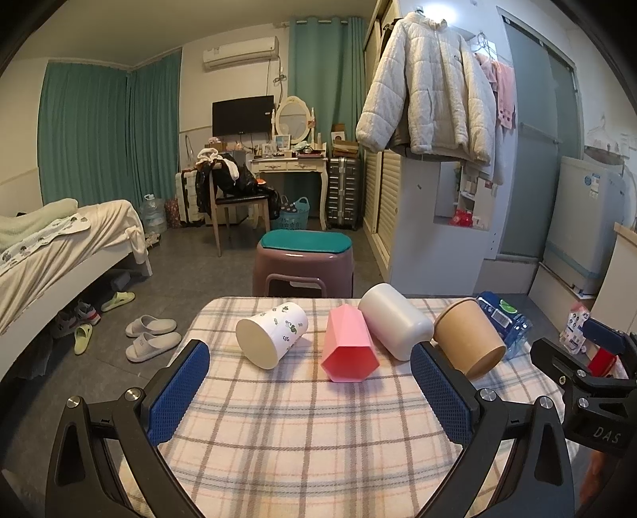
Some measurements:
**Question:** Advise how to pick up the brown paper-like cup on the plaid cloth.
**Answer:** Grip it gently around its sides so the thin wall does not get crushed.

**Question:** Range to the pink faceted cup at 348,344 in cm?
**Answer:** 25.7 cm

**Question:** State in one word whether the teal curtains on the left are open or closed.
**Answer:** Closed

**Question:** From the camera's point of view, which is nearer: the purple stool at 305,261 or the white floral cup at 272,334?
**Answer:** the white floral cup

**Question:** What distance is the blue bottle-like cup at 503,322 from the camera at in cm?
**Answer:** 27.7 cm

**Question:** Looking at this photo, what's the depth of the plaid-clothed table at 311,430 in cm?
**Answer:** 21.8 cm

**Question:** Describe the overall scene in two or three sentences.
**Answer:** A lived-in bedroom has a bed on the left, a dressing table with an oval mirror at the back, and clothes hanging on the right. In the foreground, several cups lie on a table covered with a plaid cloth, with black gripper arms reaching in from the bottom and right. Pairs of slippers and shoes sit on the grey floor beside the bed.

